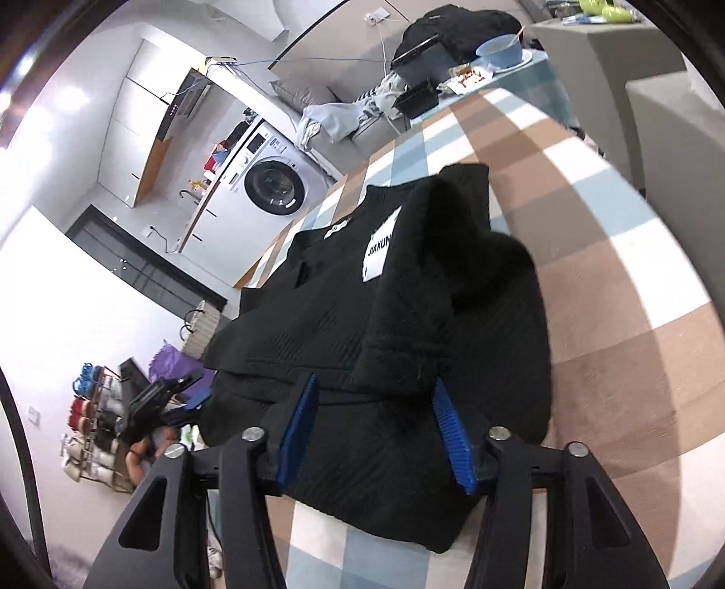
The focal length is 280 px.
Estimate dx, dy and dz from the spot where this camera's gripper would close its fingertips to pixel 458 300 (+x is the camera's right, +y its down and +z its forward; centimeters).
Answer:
(4.5, -4.2, 1.4)

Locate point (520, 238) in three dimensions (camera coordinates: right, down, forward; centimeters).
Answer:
(10.3, -5.1, 16.8)

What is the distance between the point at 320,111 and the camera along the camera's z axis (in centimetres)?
128.9

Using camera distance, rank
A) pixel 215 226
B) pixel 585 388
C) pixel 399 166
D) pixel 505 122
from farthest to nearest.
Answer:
1. pixel 215 226
2. pixel 399 166
3. pixel 505 122
4. pixel 585 388

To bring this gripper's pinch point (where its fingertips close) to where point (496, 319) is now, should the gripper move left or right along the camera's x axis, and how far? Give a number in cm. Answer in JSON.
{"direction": "right", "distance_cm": 6.4}

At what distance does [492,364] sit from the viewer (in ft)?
0.41

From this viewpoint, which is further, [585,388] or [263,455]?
[585,388]

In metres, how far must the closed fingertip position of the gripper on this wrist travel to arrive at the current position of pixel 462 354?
0.05

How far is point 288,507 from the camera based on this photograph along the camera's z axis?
7.12 inches

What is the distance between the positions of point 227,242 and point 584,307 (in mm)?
2820

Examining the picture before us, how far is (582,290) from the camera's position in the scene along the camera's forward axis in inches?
4.71

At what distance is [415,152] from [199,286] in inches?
117.57

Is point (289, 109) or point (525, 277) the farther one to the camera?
point (289, 109)

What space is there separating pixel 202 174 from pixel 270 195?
108.8 centimetres

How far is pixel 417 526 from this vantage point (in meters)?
0.10

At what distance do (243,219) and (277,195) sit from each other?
448 millimetres

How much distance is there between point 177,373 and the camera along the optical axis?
1.34m

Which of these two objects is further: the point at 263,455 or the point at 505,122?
the point at 505,122

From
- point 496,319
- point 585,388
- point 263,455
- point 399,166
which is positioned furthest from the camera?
point 399,166

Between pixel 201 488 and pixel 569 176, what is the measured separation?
27.7 cm

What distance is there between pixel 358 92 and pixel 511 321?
2.28 metres

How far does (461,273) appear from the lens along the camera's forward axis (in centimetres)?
14.2

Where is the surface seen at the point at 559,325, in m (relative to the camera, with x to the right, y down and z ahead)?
(0.100, 0.007, 0.123)

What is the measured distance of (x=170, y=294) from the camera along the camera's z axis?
2332mm

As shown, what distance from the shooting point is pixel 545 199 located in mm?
164

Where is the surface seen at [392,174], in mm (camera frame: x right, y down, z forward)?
(32, -220, 403)

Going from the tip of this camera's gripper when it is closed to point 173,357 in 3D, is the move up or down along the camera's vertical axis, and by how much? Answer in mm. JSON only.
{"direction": "down", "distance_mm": 248}
